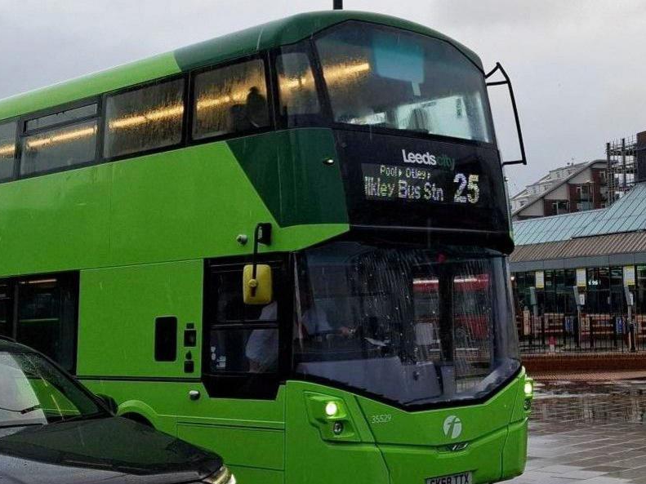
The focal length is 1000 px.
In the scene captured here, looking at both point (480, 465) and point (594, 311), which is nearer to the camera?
point (480, 465)

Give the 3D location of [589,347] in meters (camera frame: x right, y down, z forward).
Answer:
(8.14, 3.22, 30.91)

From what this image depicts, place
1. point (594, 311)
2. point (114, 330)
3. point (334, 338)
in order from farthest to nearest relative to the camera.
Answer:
point (594, 311) → point (114, 330) → point (334, 338)

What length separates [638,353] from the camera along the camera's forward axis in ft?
92.0

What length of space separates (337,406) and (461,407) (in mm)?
1176

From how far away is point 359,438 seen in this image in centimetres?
748

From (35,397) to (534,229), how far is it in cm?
5921

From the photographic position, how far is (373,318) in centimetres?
781

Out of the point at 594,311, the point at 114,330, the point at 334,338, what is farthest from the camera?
the point at 594,311

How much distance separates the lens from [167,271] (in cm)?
881

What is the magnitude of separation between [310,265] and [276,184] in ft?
2.39

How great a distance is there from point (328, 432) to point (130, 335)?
250 centimetres

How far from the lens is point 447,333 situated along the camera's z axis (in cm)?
827

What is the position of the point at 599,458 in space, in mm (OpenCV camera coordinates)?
(3207, 2508, 11717)

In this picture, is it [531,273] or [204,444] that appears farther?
[531,273]

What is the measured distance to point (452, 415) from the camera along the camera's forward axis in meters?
7.98

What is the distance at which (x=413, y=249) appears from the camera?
826 centimetres

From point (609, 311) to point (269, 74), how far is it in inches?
1768

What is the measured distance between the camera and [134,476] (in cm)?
448

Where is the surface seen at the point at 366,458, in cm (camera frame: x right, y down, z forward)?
(32, 161, 745)

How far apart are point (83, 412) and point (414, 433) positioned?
9.26ft

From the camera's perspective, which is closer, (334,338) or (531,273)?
(334,338)

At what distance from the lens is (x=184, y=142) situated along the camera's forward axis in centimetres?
891
